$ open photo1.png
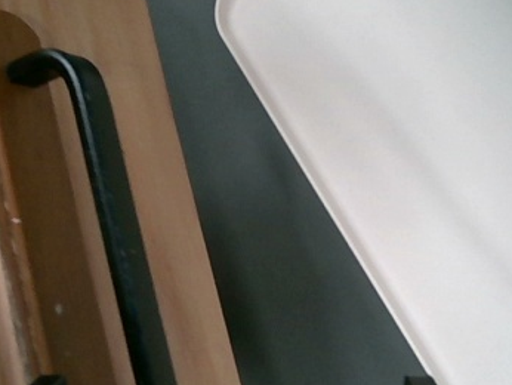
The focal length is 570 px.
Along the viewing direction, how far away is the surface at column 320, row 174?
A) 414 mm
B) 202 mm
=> A
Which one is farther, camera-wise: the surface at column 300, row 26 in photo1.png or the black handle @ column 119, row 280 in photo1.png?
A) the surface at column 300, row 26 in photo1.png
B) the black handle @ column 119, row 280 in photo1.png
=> A
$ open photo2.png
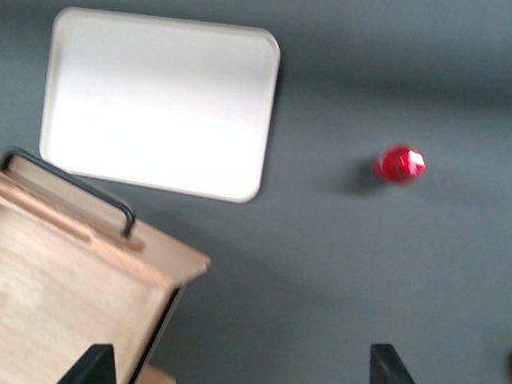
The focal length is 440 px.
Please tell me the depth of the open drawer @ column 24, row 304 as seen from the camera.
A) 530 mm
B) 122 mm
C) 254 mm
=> A
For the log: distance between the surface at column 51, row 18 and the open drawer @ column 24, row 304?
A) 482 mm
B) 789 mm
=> A
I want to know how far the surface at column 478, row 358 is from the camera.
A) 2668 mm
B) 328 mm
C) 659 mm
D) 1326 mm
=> C
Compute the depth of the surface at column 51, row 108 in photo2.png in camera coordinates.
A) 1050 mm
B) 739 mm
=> B
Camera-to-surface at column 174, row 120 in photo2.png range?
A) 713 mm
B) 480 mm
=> A
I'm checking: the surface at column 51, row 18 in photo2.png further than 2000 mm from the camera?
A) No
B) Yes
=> A
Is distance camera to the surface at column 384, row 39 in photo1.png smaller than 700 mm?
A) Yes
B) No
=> A
